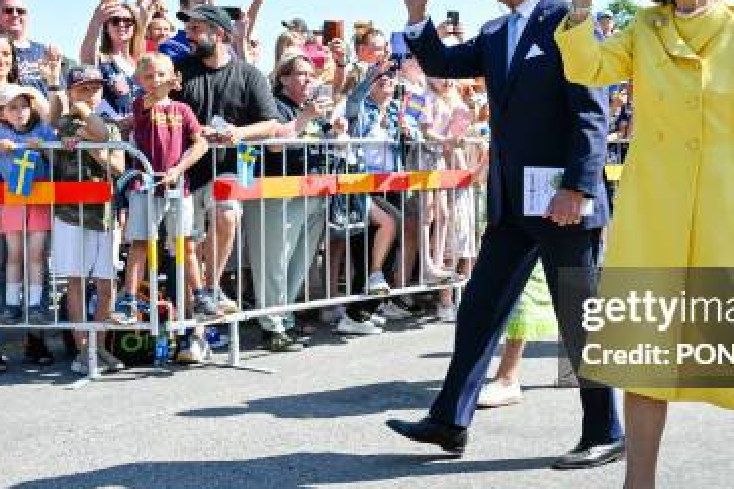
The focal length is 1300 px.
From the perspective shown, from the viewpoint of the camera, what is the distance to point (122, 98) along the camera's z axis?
8519 millimetres

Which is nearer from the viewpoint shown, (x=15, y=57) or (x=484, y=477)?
(x=484, y=477)

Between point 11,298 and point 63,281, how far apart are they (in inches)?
24.2

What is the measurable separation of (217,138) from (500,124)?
2925mm

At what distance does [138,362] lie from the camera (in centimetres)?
806

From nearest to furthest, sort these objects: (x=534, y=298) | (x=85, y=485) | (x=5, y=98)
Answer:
(x=85, y=485)
(x=534, y=298)
(x=5, y=98)

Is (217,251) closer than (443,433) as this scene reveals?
No

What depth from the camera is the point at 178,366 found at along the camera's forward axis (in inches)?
314

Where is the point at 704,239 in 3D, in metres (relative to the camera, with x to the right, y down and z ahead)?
(1.09, -0.02, 4.14)

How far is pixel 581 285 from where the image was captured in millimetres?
5242

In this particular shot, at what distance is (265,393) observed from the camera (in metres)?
7.06

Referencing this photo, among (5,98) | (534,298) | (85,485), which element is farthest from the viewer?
(5,98)

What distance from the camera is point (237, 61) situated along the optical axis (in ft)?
27.8

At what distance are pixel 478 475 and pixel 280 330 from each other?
355 centimetres

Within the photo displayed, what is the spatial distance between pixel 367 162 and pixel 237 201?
155cm

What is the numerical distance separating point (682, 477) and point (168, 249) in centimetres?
375

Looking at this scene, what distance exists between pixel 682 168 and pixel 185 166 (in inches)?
160

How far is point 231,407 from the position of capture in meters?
6.69

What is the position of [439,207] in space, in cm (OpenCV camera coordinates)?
(55, -28, 976)

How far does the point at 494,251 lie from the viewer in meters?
5.40

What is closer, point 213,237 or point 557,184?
point 557,184

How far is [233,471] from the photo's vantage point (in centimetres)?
536

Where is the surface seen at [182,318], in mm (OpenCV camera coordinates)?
(-1071, 429, 7687)
